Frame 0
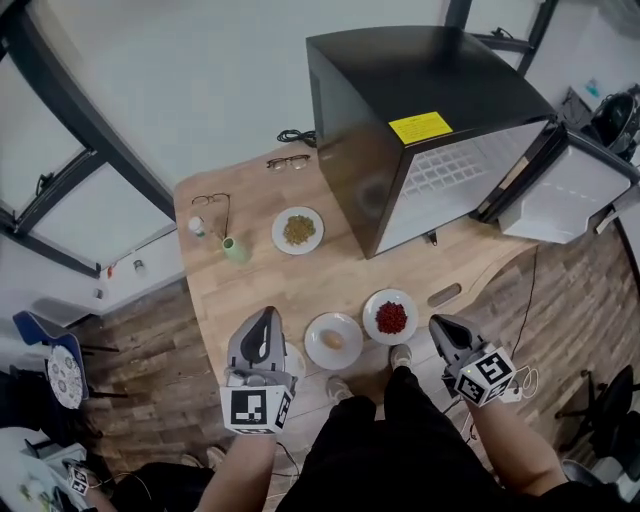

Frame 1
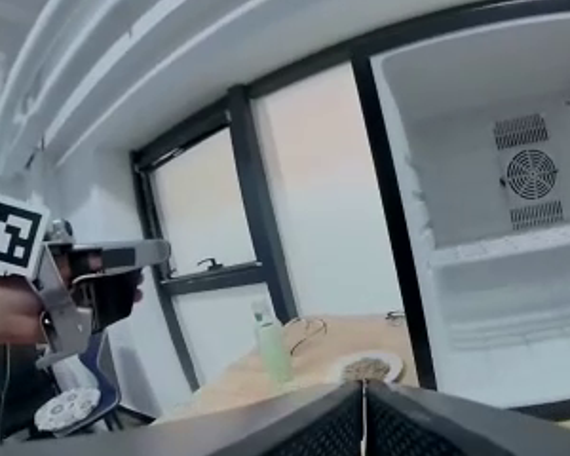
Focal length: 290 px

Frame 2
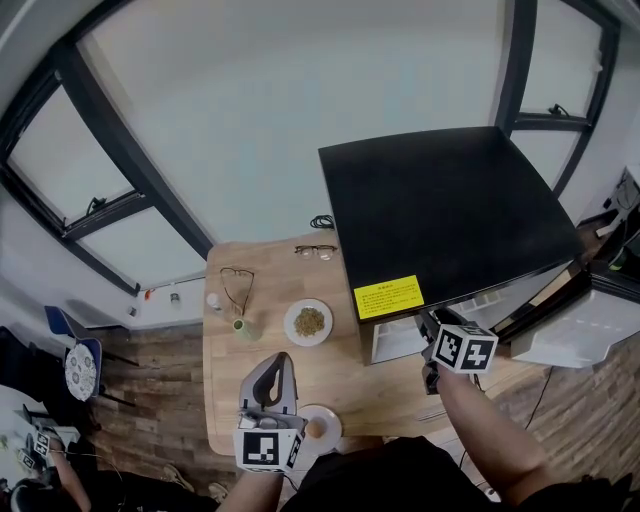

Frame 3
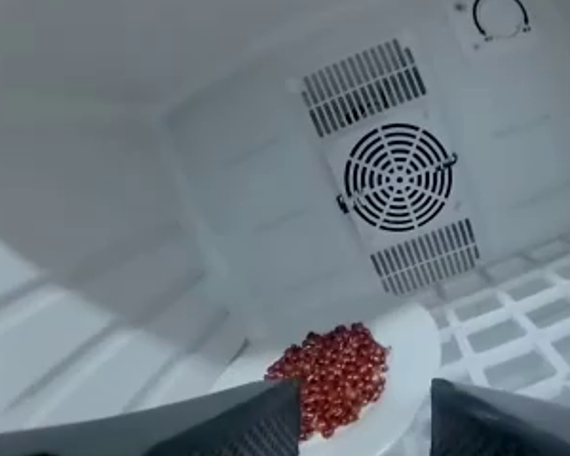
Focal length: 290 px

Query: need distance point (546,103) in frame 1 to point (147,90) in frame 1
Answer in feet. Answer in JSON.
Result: {"answer_ft": 5}
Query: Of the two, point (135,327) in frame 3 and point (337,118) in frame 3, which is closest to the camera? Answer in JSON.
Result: {"answer": "point (135,327) in frame 3"}
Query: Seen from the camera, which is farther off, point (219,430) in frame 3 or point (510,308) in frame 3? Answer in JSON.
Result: {"answer": "point (510,308) in frame 3"}
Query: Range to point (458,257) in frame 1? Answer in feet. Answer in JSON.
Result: {"answer_ft": 1}
